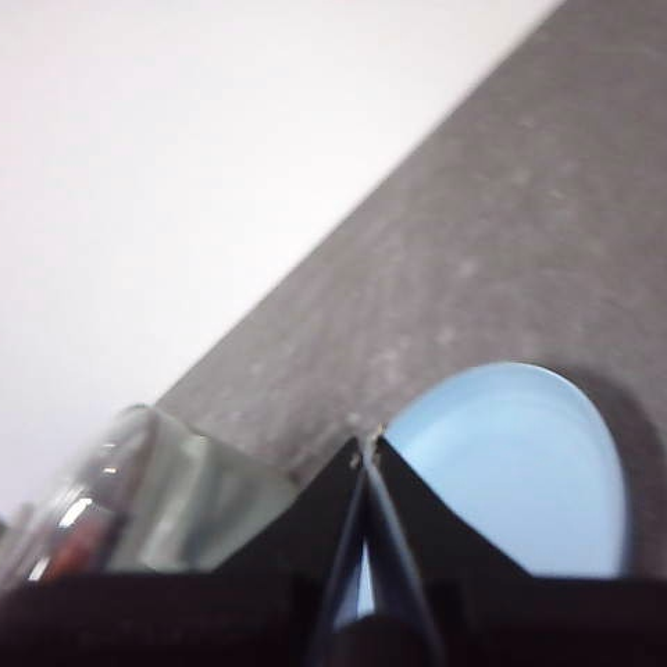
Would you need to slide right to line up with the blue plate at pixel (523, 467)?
Yes
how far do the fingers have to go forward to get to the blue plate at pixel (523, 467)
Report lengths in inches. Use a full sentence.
The axial distance from the jaws to the blue plate at pixel (523, 467) is 6.0 inches.
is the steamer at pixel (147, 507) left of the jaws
Yes
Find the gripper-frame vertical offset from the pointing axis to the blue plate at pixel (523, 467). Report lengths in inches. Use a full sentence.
In the gripper frame, the vertical correction needed to align with the blue plate at pixel (523, 467) is 4.1 inches down.
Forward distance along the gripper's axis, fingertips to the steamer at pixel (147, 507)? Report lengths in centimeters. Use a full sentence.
Only counting the approach direction, the steamer at pixel (147, 507) is forward of the fingertip plane by 15.3 centimeters.
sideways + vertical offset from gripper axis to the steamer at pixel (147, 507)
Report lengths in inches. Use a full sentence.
Aligning the claw with the steamer at pixel (147, 507) in the gripper frame takes 4.4 inches left and 5.1 inches down.
